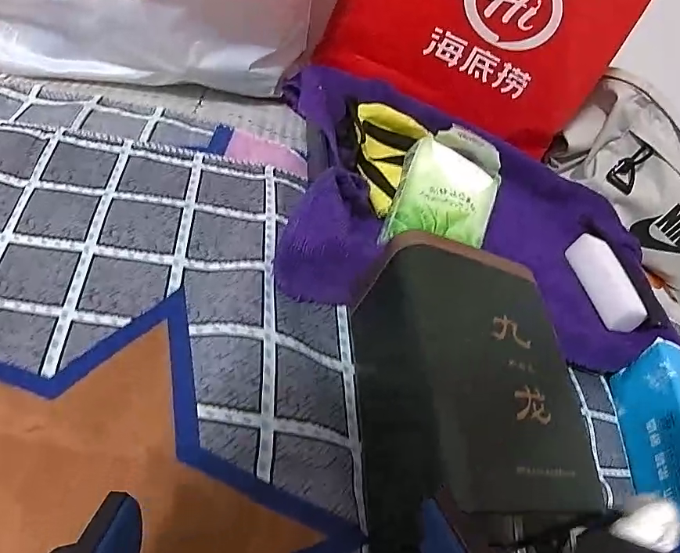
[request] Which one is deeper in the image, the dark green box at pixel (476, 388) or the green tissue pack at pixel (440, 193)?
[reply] the green tissue pack
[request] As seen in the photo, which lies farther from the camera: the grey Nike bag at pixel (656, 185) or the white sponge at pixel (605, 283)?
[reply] the grey Nike bag
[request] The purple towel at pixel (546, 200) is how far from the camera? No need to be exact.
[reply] about 44 cm
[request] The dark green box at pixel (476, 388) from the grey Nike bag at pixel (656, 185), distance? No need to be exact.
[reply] about 44 cm
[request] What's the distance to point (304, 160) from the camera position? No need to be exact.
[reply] about 31 cm
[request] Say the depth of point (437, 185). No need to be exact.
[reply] about 26 cm
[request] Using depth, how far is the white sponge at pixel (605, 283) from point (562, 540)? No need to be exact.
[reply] about 25 cm
